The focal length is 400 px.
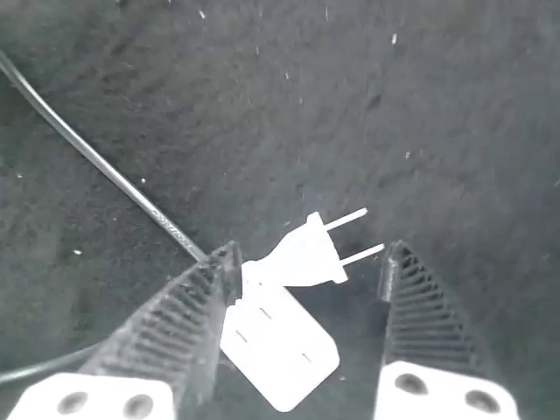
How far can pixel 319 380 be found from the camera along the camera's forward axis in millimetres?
153

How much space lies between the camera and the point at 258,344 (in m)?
0.15

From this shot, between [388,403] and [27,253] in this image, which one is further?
[27,253]

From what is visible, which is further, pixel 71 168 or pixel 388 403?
pixel 71 168

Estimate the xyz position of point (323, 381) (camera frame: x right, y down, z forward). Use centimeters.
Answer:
(1.9, 7.0, 15.9)

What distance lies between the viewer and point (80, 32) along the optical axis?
15.6 centimetres

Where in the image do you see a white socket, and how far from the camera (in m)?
(275,340), 0.151 m

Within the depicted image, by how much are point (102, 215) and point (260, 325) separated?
0.250 feet

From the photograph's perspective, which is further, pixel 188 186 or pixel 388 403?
pixel 188 186

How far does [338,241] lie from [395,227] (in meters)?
0.02

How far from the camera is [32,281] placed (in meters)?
0.16

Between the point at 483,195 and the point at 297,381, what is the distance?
0.10 meters

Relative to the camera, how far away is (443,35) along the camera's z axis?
5.99 inches

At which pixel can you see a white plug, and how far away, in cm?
(306, 253), 15.5 cm

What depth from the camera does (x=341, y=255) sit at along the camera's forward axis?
0.514 feet

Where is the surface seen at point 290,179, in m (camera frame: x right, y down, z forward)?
(0.006, -0.010, 0.156)

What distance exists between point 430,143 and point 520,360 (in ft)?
0.30

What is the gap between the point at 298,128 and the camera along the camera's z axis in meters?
0.15

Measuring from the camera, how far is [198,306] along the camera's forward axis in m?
0.10
